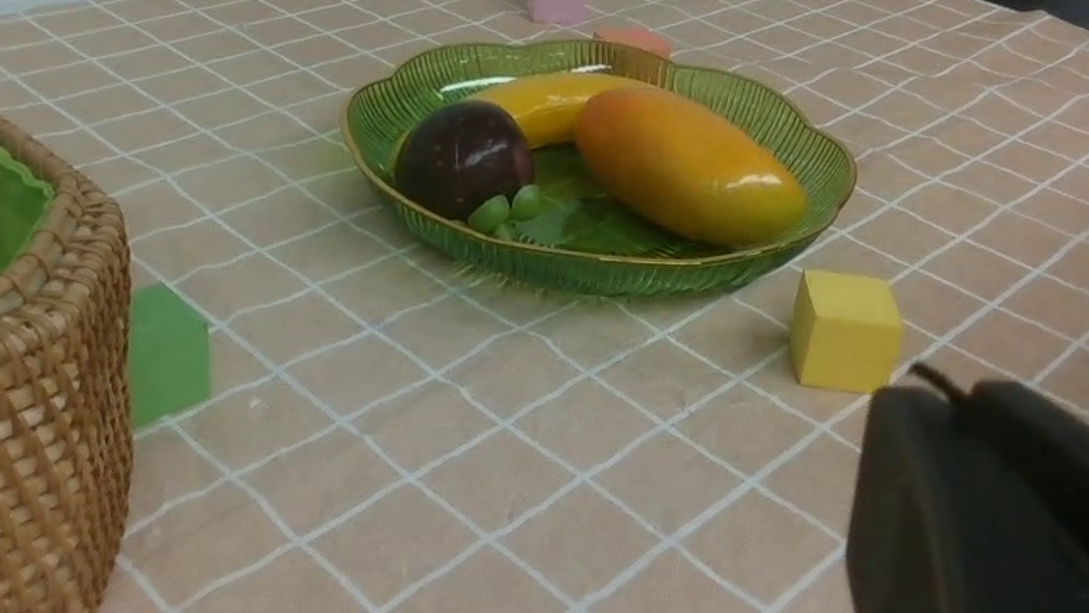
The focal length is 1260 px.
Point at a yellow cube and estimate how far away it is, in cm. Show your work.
Location: (843, 329)
Edges: (839, 390), (855, 274)
Size in the image = √((855 − 839)² + (390 − 274)²) = 117 px
True size ≈ 5.0 cm
Distance from the camera = focal length × true size ÷ size in the image = 1260 × 5.0 ÷ 117 = 53.8 cm
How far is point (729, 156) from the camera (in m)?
0.570
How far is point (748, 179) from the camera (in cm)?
56.3
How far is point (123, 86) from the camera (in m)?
0.755
